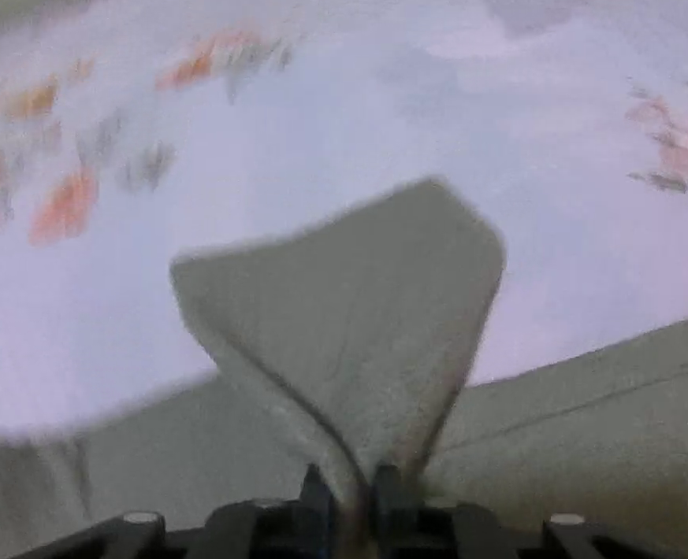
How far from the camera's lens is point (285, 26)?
0.50 meters

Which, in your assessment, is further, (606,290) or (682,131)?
(682,131)

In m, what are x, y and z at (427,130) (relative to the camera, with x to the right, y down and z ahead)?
(0.049, -0.090, 0.343)

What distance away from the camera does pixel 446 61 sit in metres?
0.40

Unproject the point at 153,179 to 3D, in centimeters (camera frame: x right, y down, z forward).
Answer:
(-11.9, -6.4, 35.1)

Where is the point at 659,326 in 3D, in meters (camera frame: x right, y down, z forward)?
(0.130, 0.017, 0.217)

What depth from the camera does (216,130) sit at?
0.38 metres

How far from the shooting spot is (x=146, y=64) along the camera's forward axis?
1.669 ft

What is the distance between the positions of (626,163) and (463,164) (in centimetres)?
9.4

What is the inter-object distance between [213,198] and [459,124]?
152mm

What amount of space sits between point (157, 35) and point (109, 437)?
515 millimetres

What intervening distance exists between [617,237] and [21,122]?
51.2cm

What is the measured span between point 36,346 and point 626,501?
271 millimetres

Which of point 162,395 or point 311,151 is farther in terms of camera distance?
point 311,151

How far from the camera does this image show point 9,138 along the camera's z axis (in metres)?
0.46

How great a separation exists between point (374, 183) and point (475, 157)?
2.33 inches

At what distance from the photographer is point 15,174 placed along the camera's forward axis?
1.328ft

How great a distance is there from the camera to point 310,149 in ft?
1.13

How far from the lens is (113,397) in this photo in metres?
0.24

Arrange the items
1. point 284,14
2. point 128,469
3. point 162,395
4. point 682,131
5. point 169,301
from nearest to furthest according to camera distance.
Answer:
point 128,469 < point 162,395 < point 169,301 < point 682,131 < point 284,14

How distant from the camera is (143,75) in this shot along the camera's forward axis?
490mm

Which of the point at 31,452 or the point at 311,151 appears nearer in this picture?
the point at 31,452

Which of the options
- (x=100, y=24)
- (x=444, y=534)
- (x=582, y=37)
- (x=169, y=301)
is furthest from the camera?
(x=100, y=24)
